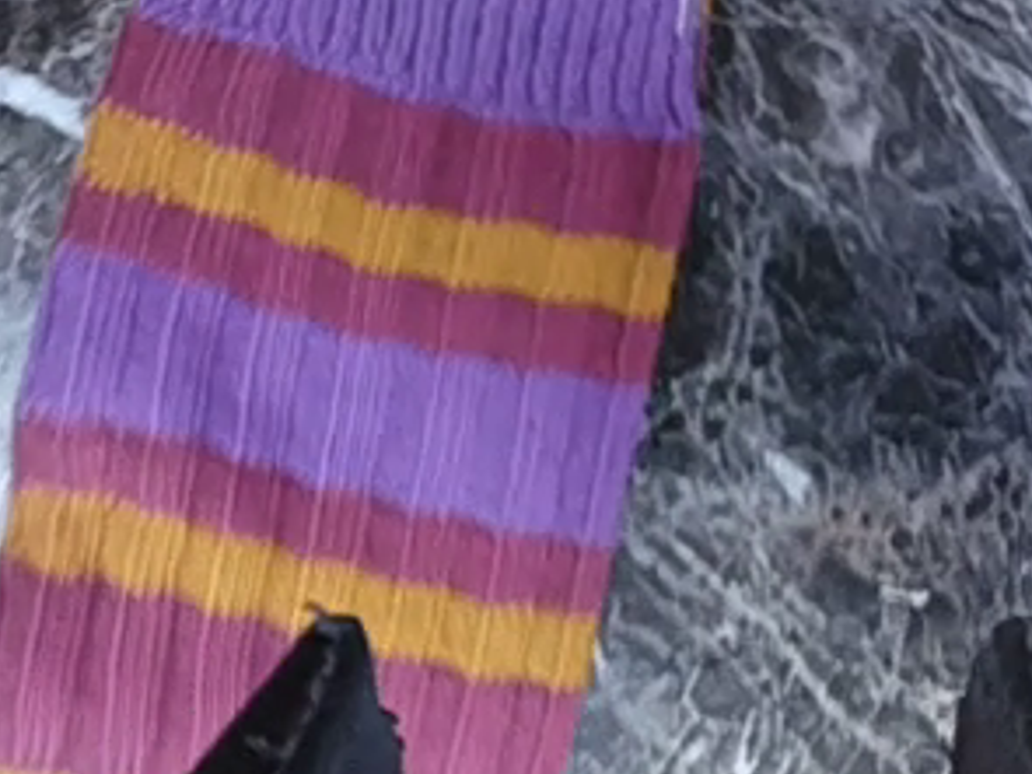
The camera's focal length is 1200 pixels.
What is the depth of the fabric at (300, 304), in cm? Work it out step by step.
Real size ≈ 8.2 cm
Opposite edges: (57, 248), (647, 386)
Size in the image = √((647 - 57)² + (386 - 248)²) = 606 px
Distance = focal length · real size / size in the image = 1200 · 8.2 / 606 = 16.2 cm
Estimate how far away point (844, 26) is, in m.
0.18
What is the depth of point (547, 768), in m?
0.15
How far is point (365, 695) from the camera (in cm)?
7.7
